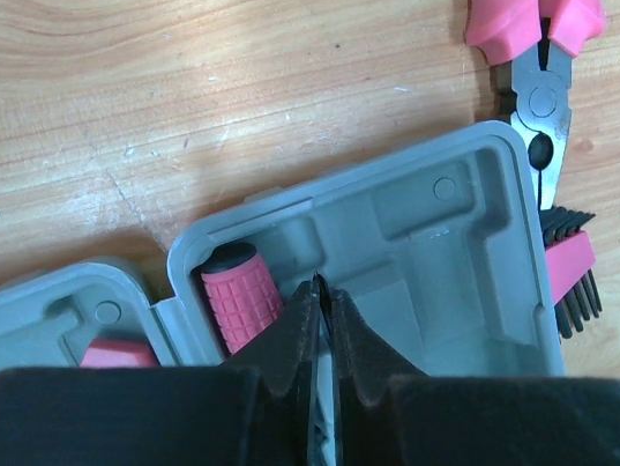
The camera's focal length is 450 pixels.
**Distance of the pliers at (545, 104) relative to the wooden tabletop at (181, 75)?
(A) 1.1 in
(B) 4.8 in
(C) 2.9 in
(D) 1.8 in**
B

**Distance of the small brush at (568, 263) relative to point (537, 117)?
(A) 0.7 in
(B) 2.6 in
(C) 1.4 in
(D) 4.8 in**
B

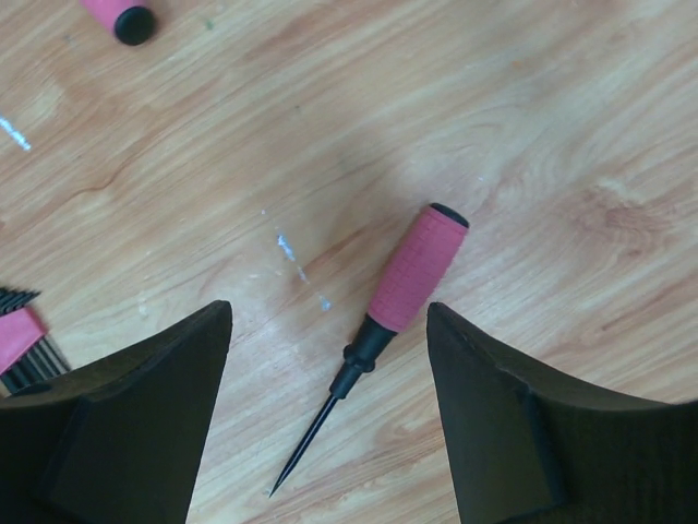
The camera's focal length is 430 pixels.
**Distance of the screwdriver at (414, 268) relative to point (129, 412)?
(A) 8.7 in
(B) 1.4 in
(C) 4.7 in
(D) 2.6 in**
C

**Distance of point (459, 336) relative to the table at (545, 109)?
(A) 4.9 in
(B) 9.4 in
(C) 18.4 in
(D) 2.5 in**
A

